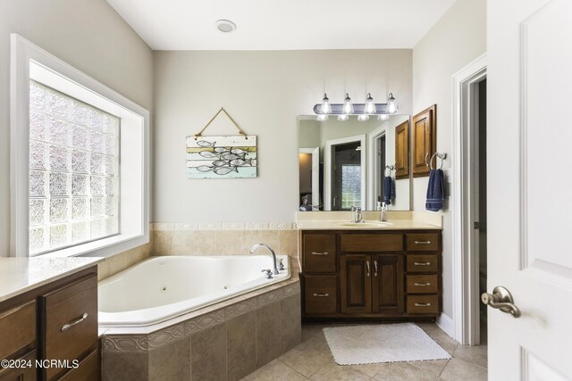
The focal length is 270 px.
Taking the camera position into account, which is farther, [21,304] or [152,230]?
[152,230]

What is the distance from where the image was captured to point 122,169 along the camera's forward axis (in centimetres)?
255

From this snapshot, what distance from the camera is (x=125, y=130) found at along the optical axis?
2.55 m

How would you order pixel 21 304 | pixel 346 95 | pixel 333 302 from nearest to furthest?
pixel 21 304 → pixel 333 302 → pixel 346 95

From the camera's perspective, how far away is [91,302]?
1.18 meters

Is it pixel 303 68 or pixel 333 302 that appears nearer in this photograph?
pixel 333 302

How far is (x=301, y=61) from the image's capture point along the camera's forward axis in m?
2.75

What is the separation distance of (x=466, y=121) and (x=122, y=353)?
259 centimetres

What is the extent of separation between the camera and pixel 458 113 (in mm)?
2041

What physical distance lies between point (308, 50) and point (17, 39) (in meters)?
2.20

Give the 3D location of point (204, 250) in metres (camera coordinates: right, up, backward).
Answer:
(-0.83, -0.61, -2.75)

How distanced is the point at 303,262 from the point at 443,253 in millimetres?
1181

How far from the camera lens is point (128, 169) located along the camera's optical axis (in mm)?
2551

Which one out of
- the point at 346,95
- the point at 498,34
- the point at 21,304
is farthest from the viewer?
the point at 346,95

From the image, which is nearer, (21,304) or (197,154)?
(21,304)

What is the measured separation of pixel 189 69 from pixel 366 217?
7.74ft

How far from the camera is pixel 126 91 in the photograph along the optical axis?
7.59 ft

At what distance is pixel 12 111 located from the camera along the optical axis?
1335mm

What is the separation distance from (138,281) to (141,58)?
2.02 metres

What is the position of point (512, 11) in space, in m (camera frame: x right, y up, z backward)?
(0.57, 0.45, -0.69)

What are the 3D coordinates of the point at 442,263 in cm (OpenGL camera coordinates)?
(133, -62, -229)

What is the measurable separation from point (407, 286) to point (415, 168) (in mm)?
1119

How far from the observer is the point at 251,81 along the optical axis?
2750 mm
